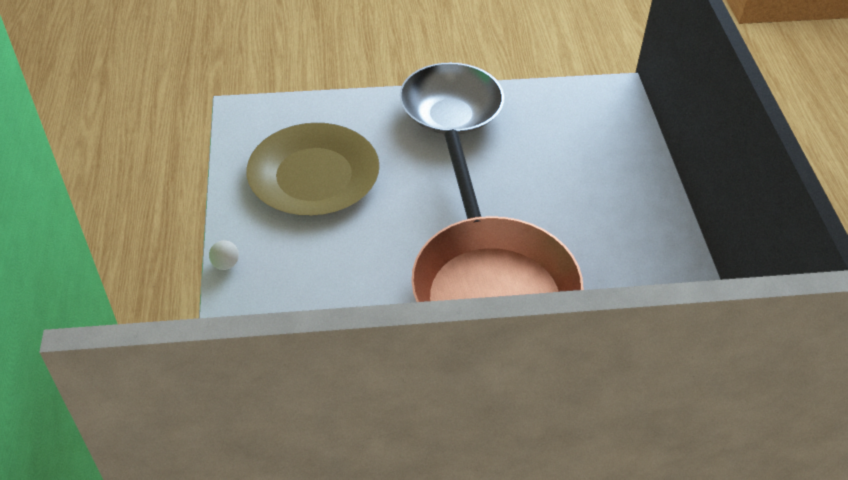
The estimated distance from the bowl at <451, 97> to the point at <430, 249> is thirty-eight centimetres.
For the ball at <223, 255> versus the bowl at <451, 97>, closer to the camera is the ball.
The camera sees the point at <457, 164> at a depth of one hundred forty-five centimetres.
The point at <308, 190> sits one hundred forty-nine centimetres from the camera.
